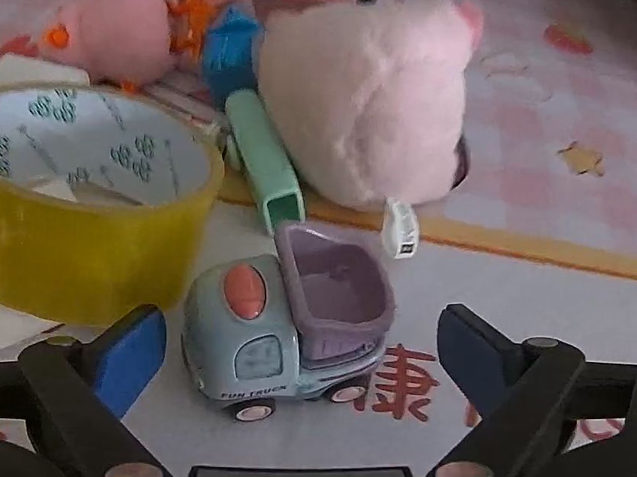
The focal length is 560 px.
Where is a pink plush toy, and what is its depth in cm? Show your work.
Pixel: (362, 89)
Edges: (368, 7), (376, 207)
Span in the image = √((376 − 368)² + (207 − 7)²) = 200 px
True span ≈ 7.0 cm
Distance from the camera = focal length × true span / span in the image = 560 × 7.0 / 200 = 19.6 cm
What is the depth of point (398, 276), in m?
0.203
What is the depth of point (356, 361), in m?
0.153
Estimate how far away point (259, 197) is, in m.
0.202
